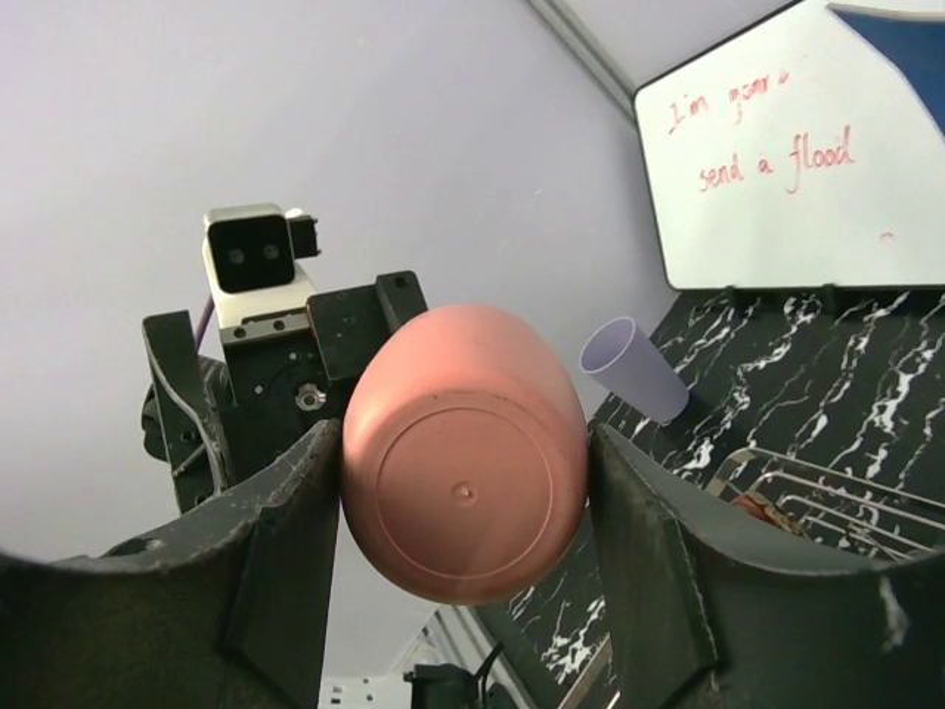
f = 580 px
From the image, the width of the cup at (622, 361) is estimated at 0.07m.
Measured along its longest side, the cup at (622, 361) is about 0.14m.
